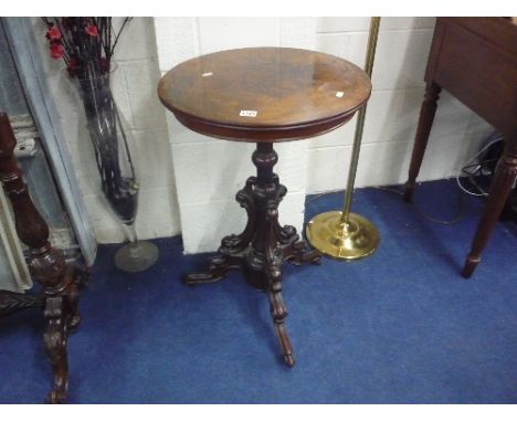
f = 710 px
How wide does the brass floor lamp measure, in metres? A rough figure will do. 0.2 metres
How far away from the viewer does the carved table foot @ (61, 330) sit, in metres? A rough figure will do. 1.9 metres
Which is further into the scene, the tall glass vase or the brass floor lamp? the brass floor lamp
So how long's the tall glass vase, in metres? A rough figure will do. 0.6 metres
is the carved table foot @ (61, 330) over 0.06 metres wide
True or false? true
